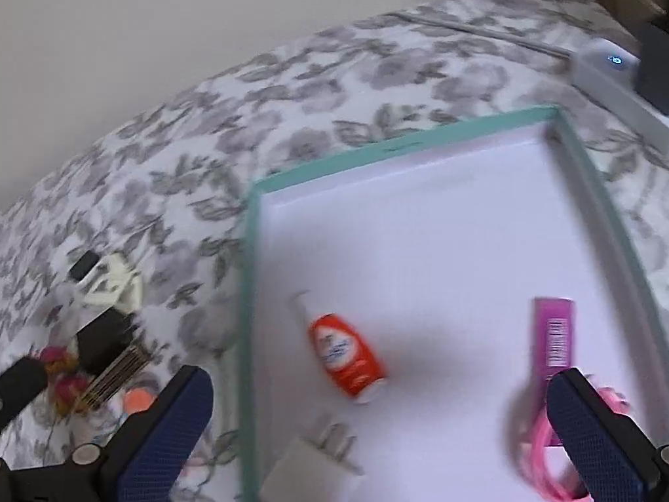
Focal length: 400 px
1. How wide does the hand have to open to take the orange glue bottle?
Somewhere near 2.6 cm.
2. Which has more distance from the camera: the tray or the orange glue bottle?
It's the tray.
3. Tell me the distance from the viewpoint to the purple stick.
That's 19.2 cm.
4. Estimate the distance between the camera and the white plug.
It's about 17.6 cm away.
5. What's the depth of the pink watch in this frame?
17.3 cm or so.
